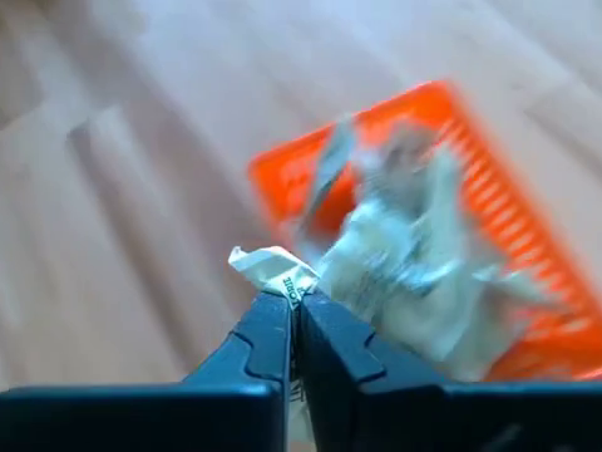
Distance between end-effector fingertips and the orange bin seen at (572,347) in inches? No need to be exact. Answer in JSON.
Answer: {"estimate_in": 6}
